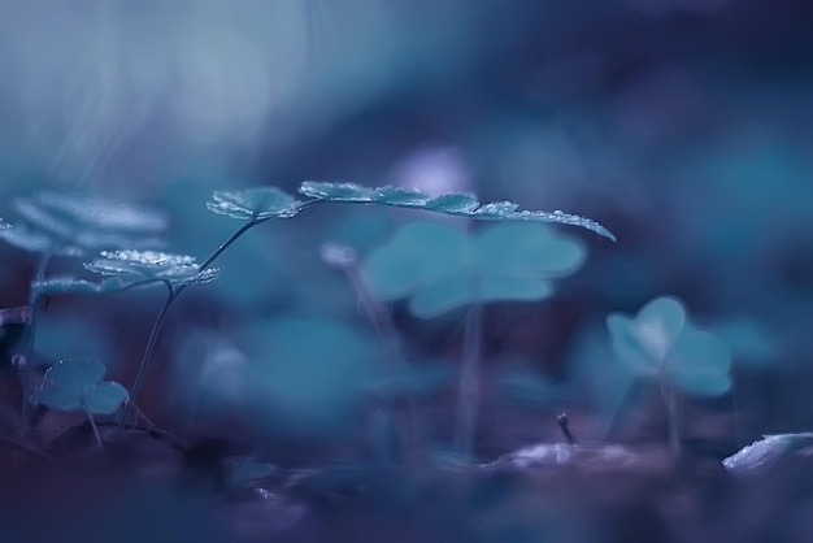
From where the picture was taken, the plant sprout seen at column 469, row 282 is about 176 mm away.
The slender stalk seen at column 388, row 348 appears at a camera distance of 176 mm.
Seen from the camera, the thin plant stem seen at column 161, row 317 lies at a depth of 178 mm.
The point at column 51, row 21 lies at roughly 182 mm from the camera.
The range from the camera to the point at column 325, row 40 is 184 mm.
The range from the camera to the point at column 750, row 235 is 181 mm.
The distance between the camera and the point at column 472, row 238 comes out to 176 mm.
